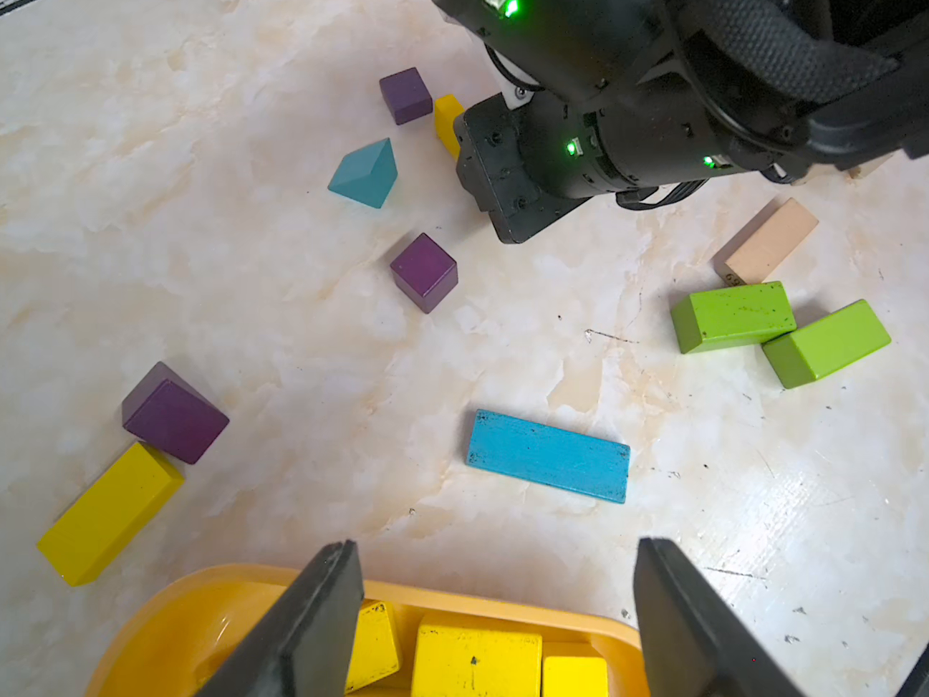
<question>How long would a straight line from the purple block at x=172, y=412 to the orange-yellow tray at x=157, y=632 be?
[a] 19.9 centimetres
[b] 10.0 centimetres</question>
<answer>[b] 10.0 centimetres</answer>
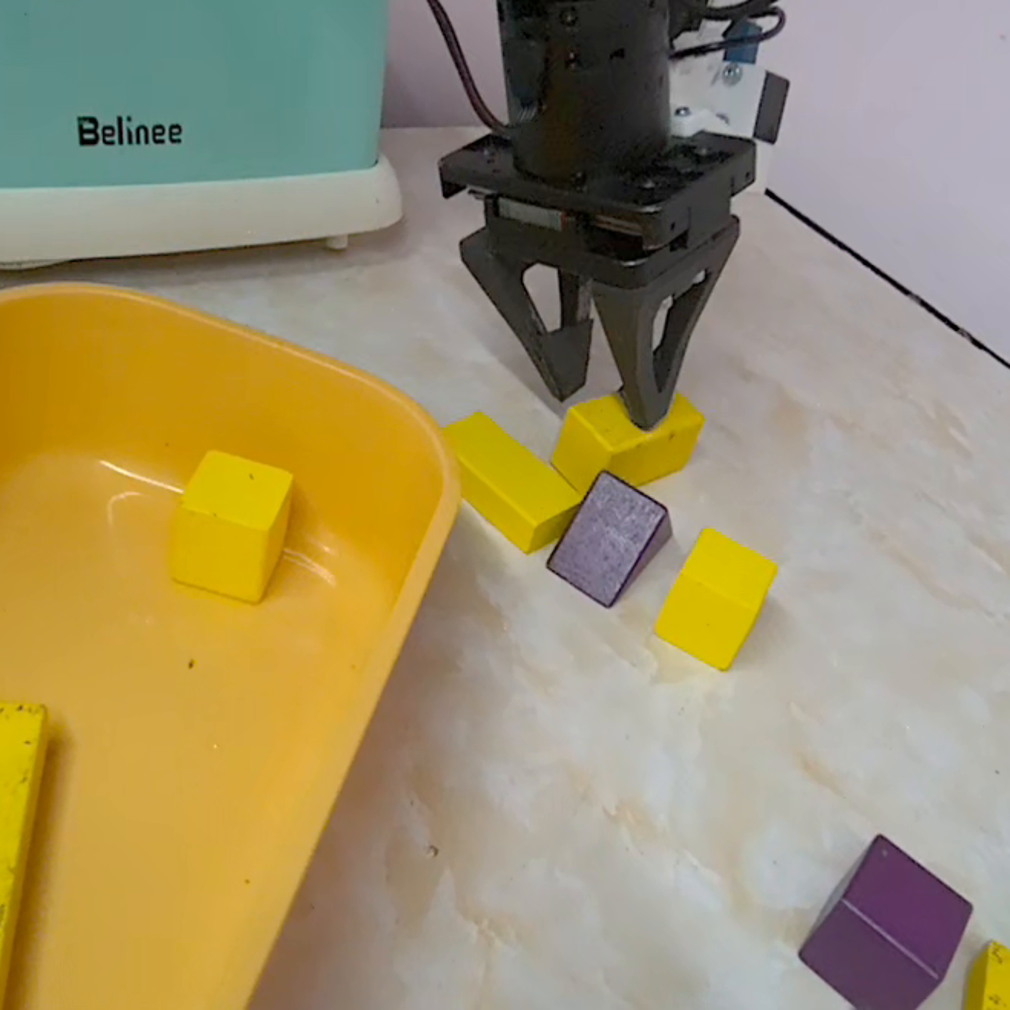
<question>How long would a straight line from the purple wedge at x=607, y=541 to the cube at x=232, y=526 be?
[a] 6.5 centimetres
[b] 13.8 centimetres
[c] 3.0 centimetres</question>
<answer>[b] 13.8 centimetres</answer>
